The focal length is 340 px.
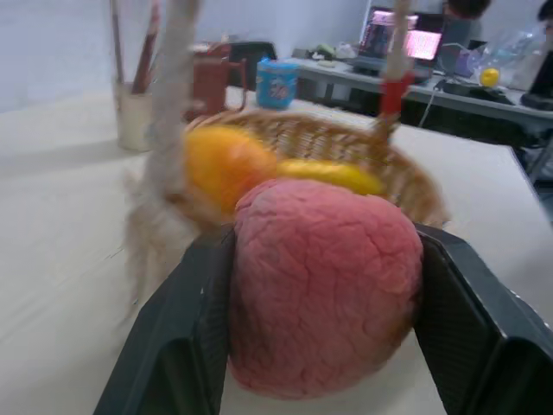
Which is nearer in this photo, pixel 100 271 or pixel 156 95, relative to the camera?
pixel 156 95

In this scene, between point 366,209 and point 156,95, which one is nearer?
point 366,209

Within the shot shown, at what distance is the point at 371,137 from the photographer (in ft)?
0.946

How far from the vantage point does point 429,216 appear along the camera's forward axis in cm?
22.5

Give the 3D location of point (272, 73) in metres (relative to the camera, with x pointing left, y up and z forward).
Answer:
(0.007, 0.263, 0.656)

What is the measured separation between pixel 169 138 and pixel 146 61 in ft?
1.069

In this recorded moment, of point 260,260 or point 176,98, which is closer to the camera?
point 260,260

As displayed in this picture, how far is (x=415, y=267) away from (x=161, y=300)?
0.056 metres

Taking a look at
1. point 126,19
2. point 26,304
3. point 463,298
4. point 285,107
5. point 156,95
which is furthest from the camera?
point 285,107

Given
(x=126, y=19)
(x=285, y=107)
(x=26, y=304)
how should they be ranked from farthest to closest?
(x=285, y=107) > (x=126, y=19) > (x=26, y=304)

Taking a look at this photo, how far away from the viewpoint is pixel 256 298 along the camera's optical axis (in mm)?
78

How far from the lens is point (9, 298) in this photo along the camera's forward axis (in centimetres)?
23.7

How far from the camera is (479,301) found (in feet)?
0.202

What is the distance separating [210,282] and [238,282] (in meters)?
0.014

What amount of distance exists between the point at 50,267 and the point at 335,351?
27.1cm

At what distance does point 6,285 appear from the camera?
0.246 meters

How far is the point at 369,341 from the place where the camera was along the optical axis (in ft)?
0.251

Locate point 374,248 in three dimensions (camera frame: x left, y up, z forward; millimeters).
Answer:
(-22, -9, 75)

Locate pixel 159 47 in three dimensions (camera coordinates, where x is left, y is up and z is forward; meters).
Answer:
(0.049, 0.068, 0.142)

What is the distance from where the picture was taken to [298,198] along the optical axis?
81 mm

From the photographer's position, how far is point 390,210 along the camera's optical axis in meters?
0.081

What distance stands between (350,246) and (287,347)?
0.090ft
